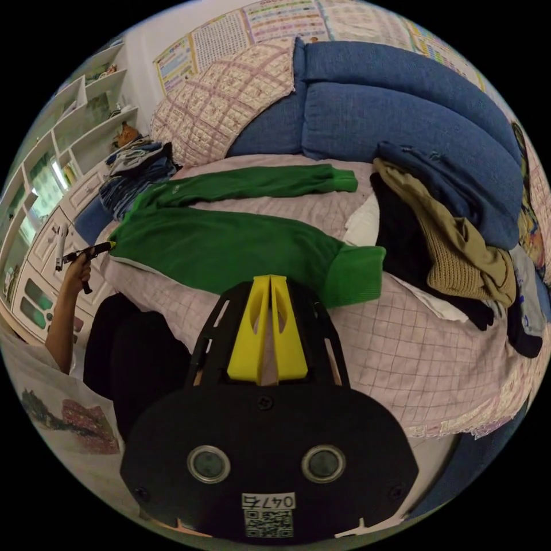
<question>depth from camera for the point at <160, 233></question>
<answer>~38.8 centimeters</answer>
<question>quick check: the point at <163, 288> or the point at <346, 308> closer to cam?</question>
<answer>The point at <346, 308></answer>
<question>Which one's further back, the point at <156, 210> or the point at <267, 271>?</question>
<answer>The point at <156, 210></answer>
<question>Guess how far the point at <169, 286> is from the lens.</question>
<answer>~28.7 centimeters</answer>
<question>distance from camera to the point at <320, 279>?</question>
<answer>~22.4 centimeters</answer>
